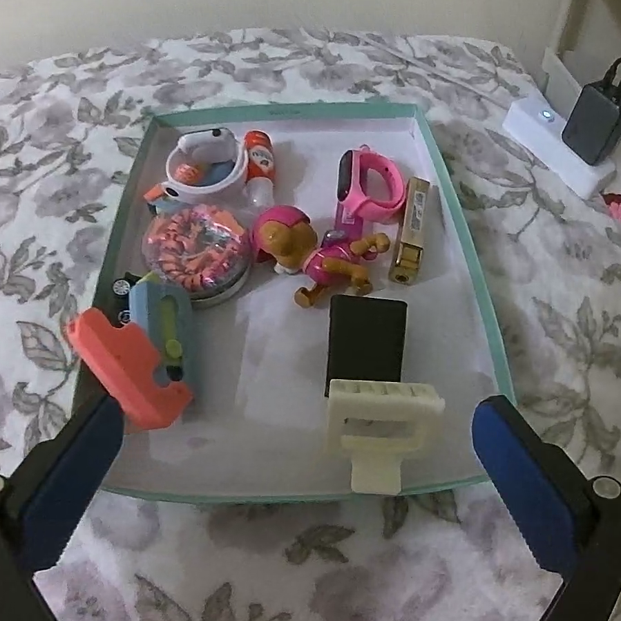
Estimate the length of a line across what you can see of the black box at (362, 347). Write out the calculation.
Real size ≈ 4.0 cm
Edges: (328, 345), (403, 350)
Size in the image = √((403 − 328)² + (350 − 345)²) = 75 px
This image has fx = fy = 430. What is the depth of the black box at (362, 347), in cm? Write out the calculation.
Depth = focal length × real size / size in the image = 430 × 4.0 / 75 = 22.9 cm
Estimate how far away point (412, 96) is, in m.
0.393
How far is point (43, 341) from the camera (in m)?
0.253
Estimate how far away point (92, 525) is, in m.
0.187
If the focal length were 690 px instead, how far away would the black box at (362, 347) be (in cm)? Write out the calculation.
Depth = focal length × real size / size in the image = 690 × 4.0 / 75 = 36.8 cm
